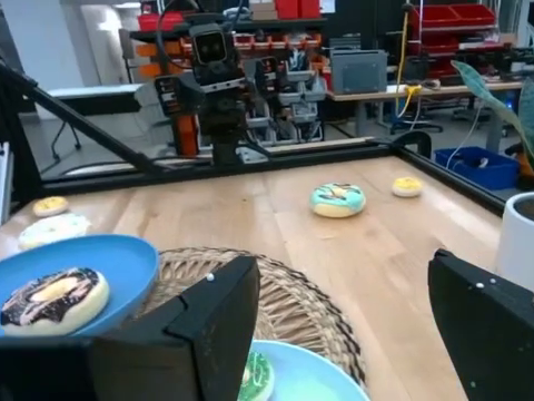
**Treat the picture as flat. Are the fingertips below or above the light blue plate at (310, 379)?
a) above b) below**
a

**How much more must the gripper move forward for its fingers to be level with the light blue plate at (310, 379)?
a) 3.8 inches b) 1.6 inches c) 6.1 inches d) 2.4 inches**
a

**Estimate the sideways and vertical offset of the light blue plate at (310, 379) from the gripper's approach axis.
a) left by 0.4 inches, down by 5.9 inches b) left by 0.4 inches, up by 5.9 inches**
a

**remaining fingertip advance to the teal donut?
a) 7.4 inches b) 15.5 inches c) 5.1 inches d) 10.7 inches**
b

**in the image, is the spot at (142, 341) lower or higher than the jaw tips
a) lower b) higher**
a

